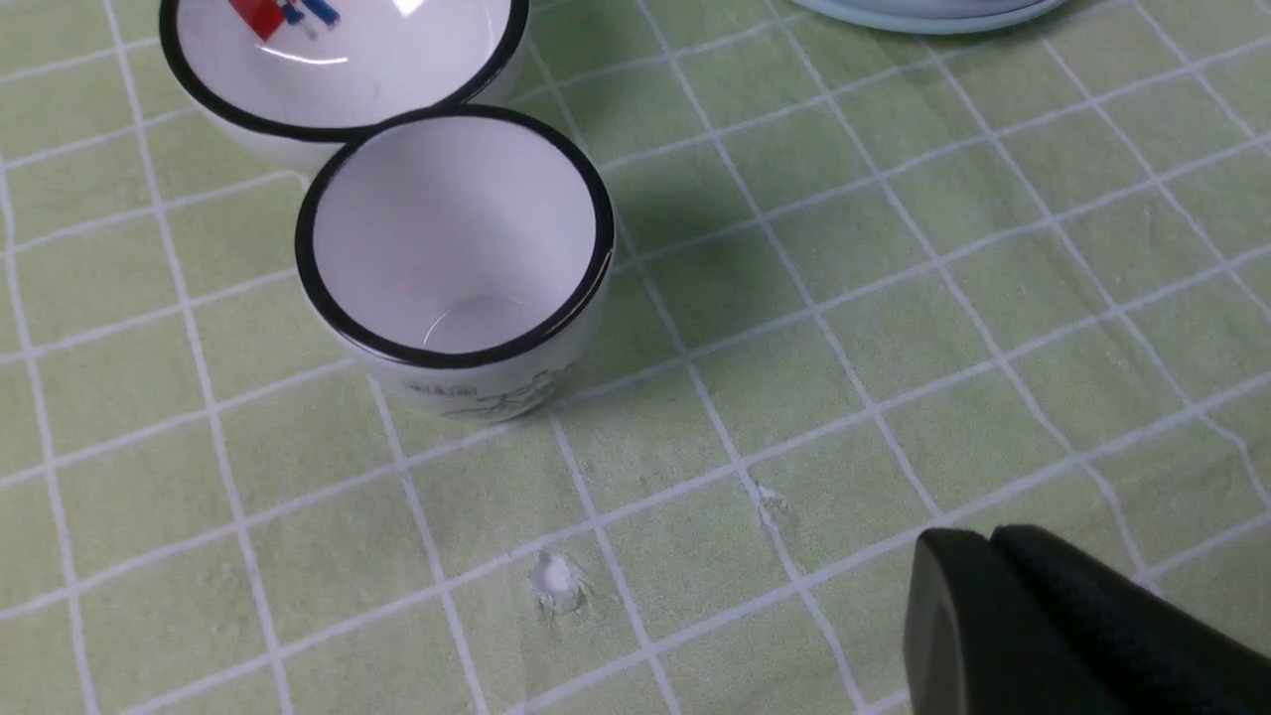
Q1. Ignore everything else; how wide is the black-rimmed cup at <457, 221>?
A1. 3.1 in.

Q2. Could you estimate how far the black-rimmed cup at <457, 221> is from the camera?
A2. 10.1 in.

